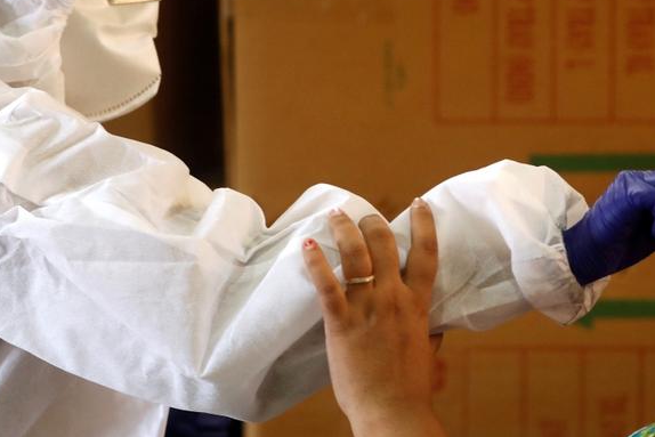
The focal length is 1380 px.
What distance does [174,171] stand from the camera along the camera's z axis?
3.76 feet

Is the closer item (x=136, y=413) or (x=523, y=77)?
(x=136, y=413)

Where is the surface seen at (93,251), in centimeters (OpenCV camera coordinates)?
(-18, 2, 105)

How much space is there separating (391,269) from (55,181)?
28 cm

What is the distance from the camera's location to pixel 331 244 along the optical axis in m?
1.06

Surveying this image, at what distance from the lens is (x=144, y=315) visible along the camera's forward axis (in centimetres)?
104

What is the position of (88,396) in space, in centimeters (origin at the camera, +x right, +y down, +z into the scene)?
(-22, 16, 128)

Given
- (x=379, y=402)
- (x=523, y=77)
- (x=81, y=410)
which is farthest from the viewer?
(x=523, y=77)

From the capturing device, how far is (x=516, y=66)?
5.58 ft

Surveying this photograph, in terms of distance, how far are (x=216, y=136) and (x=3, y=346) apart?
84 cm

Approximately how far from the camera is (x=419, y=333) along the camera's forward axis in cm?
104

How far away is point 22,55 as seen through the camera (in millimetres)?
1246

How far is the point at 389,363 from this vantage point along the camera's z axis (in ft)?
3.34

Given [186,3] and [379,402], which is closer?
[379,402]

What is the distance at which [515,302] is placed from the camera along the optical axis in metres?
1.09

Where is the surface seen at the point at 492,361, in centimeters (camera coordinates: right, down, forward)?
(21, 18, 174)

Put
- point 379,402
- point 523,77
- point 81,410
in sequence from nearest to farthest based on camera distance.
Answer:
point 379,402 → point 81,410 → point 523,77

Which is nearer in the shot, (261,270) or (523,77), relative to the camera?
(261,270)

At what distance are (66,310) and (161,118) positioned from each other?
85 cm

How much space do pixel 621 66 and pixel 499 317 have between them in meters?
0.69

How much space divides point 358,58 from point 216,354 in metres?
0.75

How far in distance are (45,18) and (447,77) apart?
23.4 inches

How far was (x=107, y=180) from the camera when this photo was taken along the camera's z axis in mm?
1088
